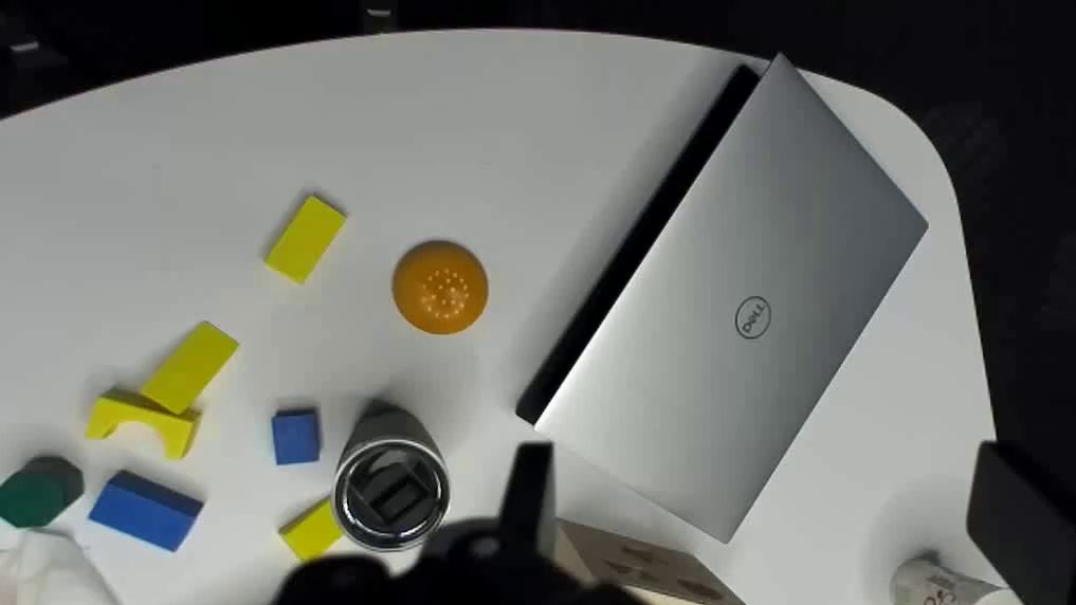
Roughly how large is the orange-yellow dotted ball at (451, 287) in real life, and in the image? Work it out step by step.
Real size ≈ 6.9 cm
Edges: (394, 287), (487, 287)
Size in pixels = 487 - 394 = 93 px
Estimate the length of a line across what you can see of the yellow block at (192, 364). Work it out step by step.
Real size ≈ 6.5 cm
Edges: (159, 404), (221, 331)
Size in pixels = sqrt((221 - 159)^2 + (404 - 331)^2) = 96 px
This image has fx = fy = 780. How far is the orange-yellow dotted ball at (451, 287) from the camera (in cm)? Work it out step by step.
Depth = focal length * real size / size in pixels = 780 * 6.9 / 93 = 57.9 cm
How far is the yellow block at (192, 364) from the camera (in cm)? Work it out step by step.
Depth = focal length * real size / size in pixels = 780 * 6.5 / 96 = 52.8 cm
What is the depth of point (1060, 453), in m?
1.902
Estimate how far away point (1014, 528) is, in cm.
14.3
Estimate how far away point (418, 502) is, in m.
0.481
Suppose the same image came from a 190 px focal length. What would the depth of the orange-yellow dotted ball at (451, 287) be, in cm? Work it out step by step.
Depth = focal length * real size / size in pixels = 190 * 6.9 / 93 = 14.1 cm
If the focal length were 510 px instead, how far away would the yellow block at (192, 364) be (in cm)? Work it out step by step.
Depth = focal length * real size / size in pixels = 510 * 6.5 / 96 = 34.5 cm
